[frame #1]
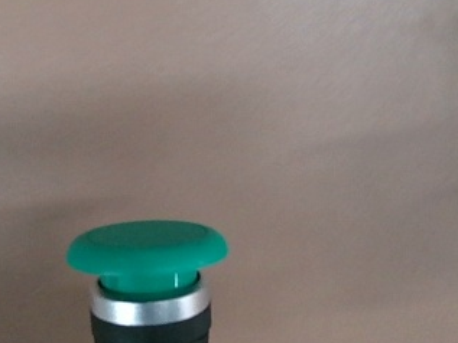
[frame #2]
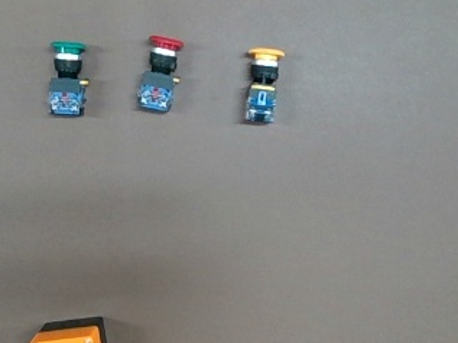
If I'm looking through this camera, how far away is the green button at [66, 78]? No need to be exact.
596 mm
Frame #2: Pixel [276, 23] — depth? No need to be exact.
618 mm
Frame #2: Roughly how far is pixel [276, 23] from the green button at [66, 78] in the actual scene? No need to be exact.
236 mm
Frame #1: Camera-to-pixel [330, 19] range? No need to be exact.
243 mm
